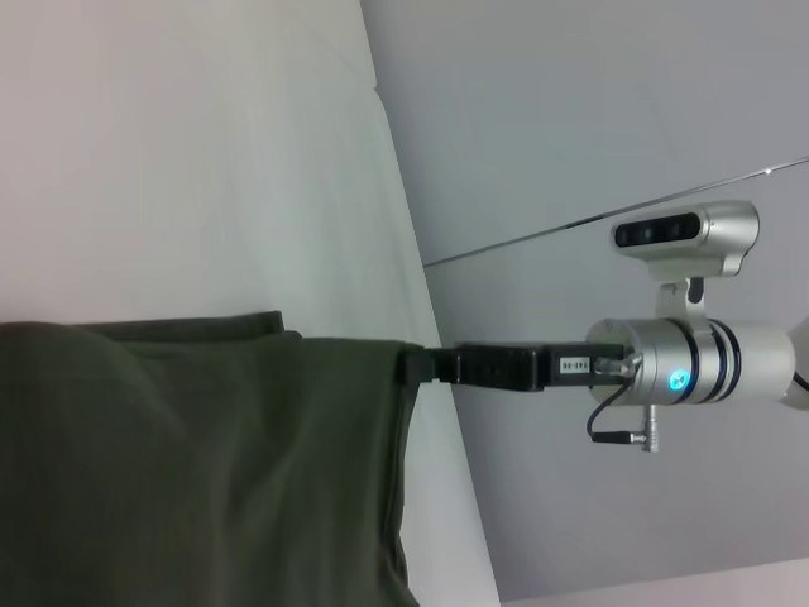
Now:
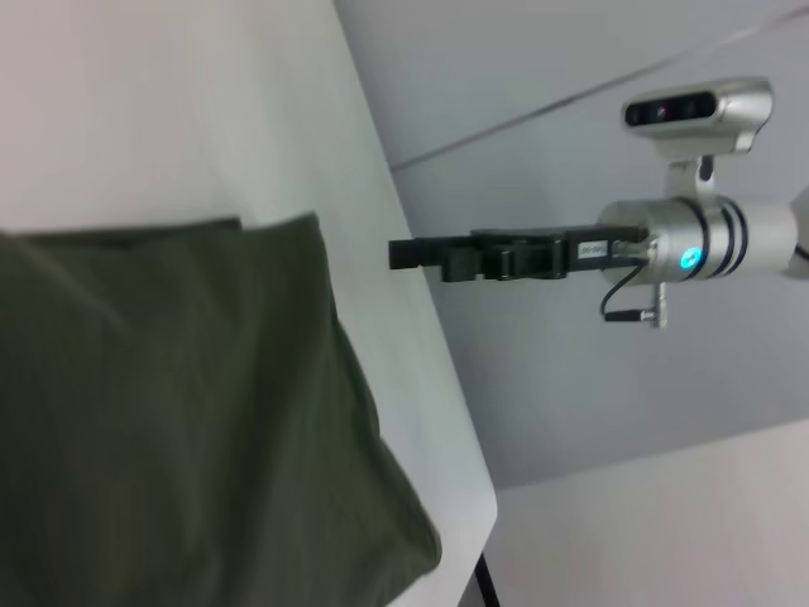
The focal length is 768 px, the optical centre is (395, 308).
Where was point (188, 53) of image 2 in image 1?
[252, 153]
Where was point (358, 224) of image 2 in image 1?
[389, 319]
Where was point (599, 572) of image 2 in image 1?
out of view
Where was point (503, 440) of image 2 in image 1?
[512, 547]
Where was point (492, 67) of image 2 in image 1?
[528, 182]
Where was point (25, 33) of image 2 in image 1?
[115, 130]
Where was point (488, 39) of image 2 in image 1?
[526, 156]
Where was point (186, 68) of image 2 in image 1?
[249, 167]
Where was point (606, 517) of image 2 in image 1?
out of view
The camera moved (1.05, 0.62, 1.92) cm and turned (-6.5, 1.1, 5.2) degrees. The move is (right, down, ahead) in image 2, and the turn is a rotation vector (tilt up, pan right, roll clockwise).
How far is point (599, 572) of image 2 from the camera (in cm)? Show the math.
Match in image 1: out of view, so can't triangulate
Depth ~ 226.8 cm
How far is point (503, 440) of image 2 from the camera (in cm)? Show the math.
Match in image 1: (512, 547)
Lens distortion: small
Corrected for the turn = (512, 547) rotated by (6.5, -1.1, -5.2) degrees = (511, 443)
Shift in x = 511 - 503 = 8 px, too small to triangulate
Depth ~ 86.0 cm
